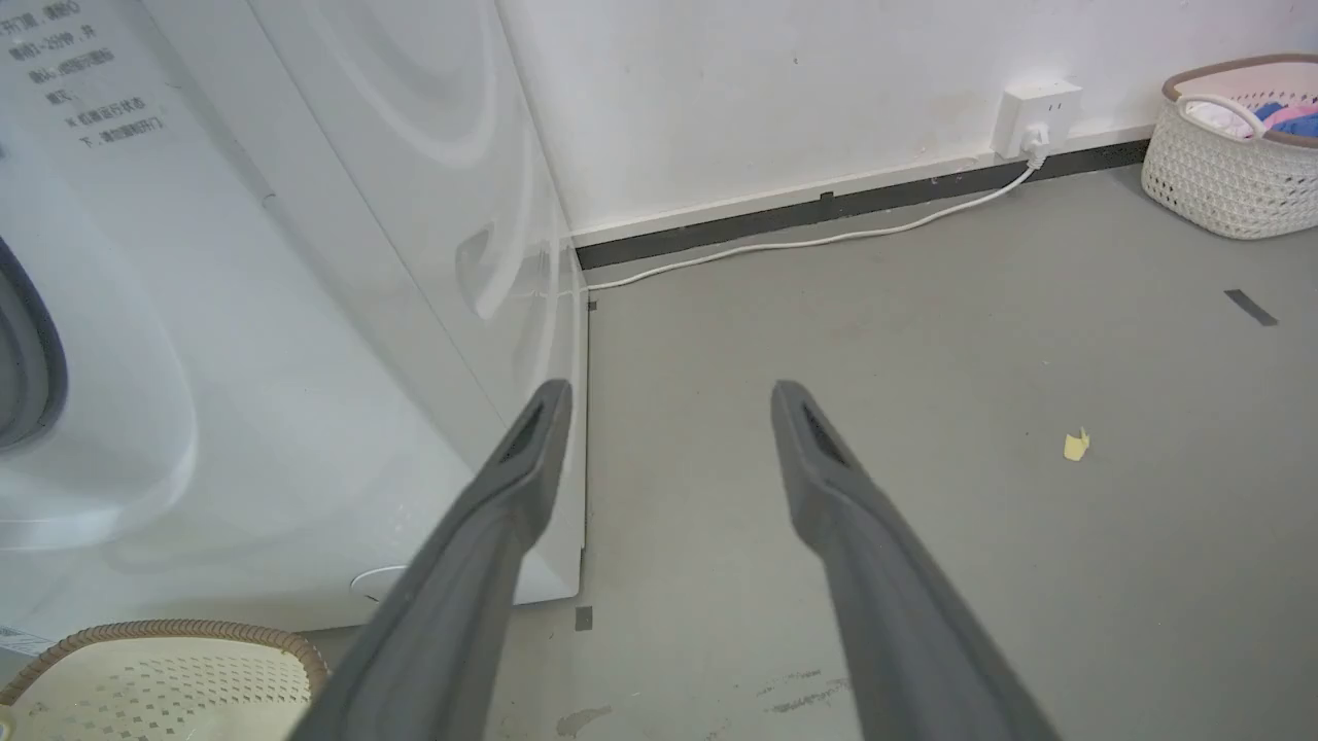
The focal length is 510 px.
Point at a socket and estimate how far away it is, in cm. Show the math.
Position in the image: (1036, 104)
Opposite edges: (995, 124), (1076, 115)
Span in the image = √((1076 - 995)² + (124 - 115)²) = 81 px
True span ≈ 10.7 cm
Distance from the camera = focal length · true span / span in the image = 510 · 10.7 / 81 = 67.4 cm
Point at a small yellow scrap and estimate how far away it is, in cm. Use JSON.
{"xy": [1077, 444], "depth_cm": 49.5}
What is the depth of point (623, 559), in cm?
50.2
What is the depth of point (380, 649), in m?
0.058
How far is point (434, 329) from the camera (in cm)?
27.0
